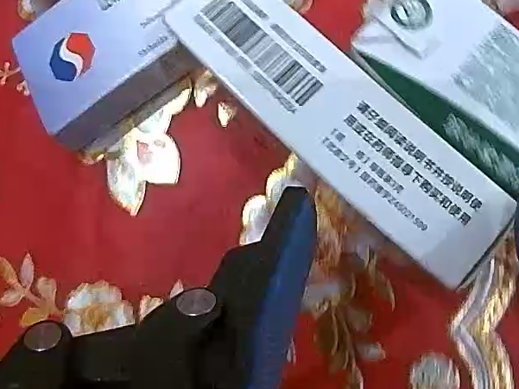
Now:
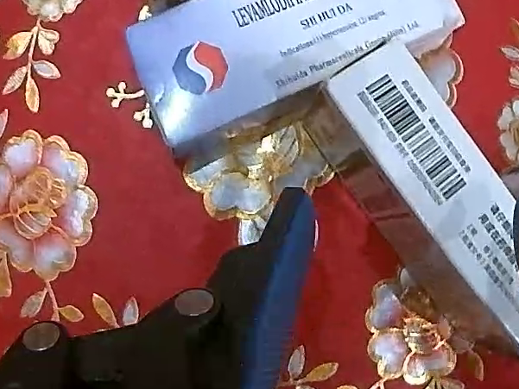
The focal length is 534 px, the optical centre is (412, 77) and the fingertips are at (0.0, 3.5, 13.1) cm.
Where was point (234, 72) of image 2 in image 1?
[100, 53]
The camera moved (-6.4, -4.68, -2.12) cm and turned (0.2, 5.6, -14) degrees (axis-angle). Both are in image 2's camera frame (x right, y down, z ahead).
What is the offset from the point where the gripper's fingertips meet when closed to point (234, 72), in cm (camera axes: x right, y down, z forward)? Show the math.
Same point in image 1: (100, 53)
Lens distortion: too large to triangulate
Estimated depth ≈ 16.4 cm
Right of the camera ≈ -5.7 cm
Down from the camera ≈ -0.2 cm
From the fingertips = (right, down, depth) - fingertips = (-5.7, -0.2, 16.4) - (0.0, 3.5, 13.1) = (-5.7, -3.7, 3.3) cm
Is that point where the fingertips would close? no
